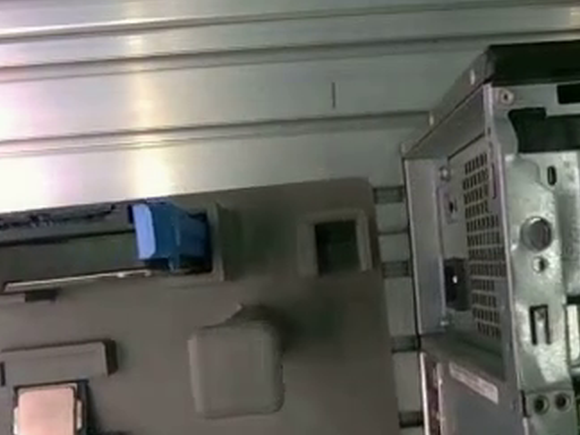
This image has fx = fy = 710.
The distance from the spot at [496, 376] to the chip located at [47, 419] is 23.2cm.
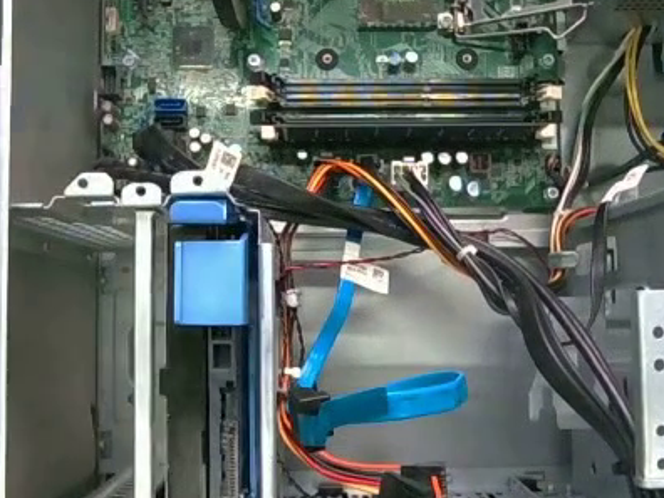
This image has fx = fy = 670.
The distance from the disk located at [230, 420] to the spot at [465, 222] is 19.5cm.
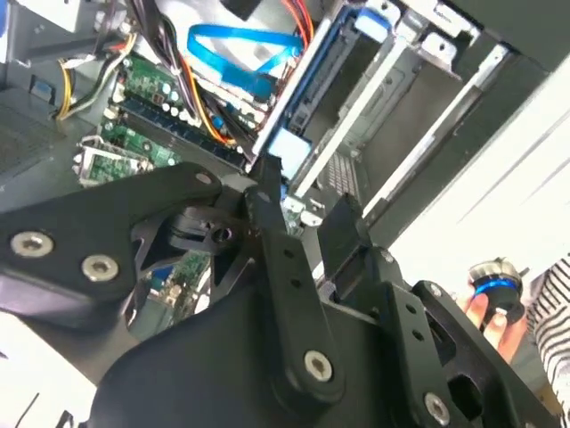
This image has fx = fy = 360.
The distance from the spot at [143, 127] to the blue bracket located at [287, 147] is 19.9cm.
